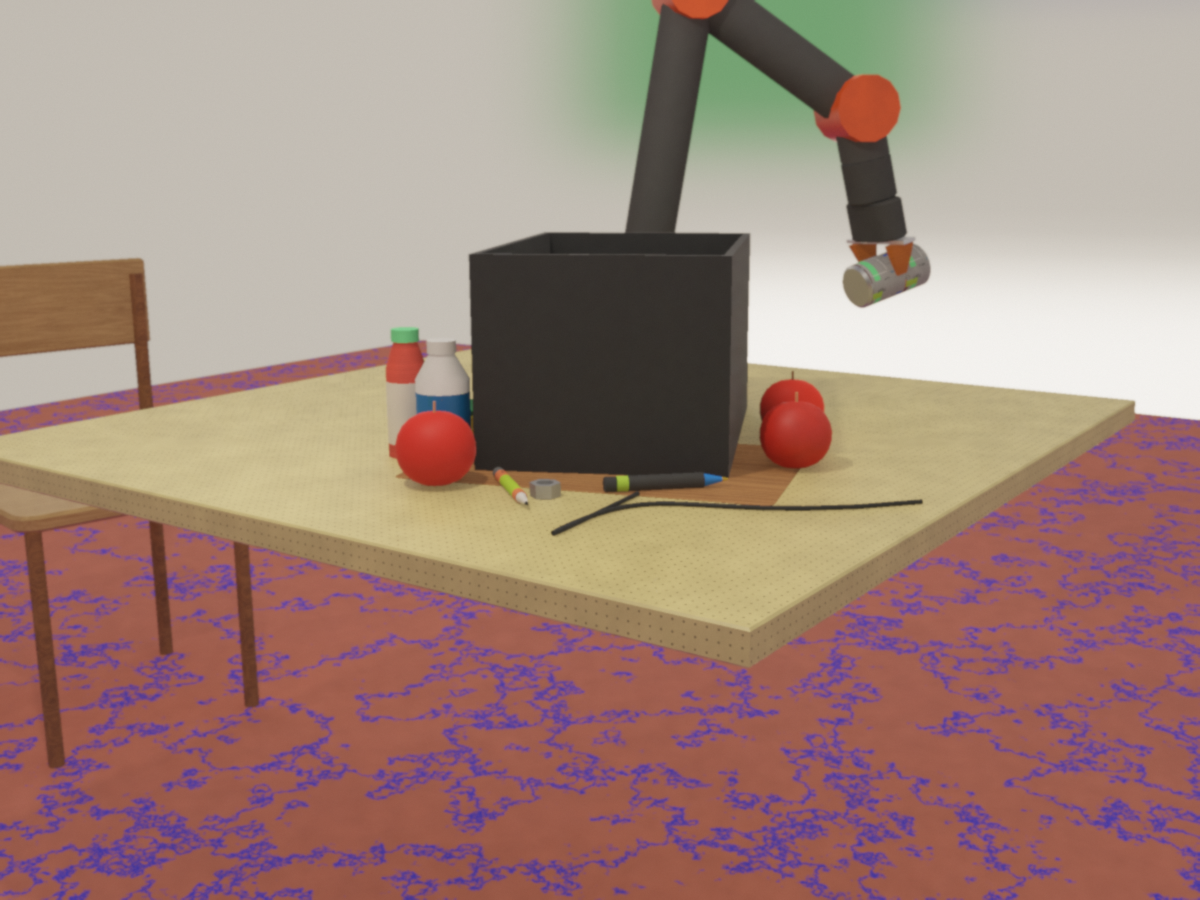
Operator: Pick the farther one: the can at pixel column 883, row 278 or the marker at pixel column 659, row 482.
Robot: Ranking the can at pixel column 883, row 278 and the marker at pixel column 659, row 482 by depth, the farther comes out as the can.
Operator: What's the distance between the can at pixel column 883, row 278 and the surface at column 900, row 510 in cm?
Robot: The estimated distance from the surface at column 900, row 510 to the can at pixel column 883, row 278 is 79 cm.
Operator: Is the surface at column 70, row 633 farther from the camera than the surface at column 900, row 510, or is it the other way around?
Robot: Measured from the camera, the farther of the surface at column 70, row 633 and the surface at column 900, row 510 is the surface at column 70, row 633.
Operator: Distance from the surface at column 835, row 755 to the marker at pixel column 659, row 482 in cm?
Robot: A straight line from the marker at pixel column 659, row 482 to the surface at column 835, row 755 would be 126 cm long.
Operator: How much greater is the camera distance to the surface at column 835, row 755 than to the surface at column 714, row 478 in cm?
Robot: The distance from the camera to the surface at column 835, row 755 exceeds that to the surface at column 714, row 478 by 108 cm.
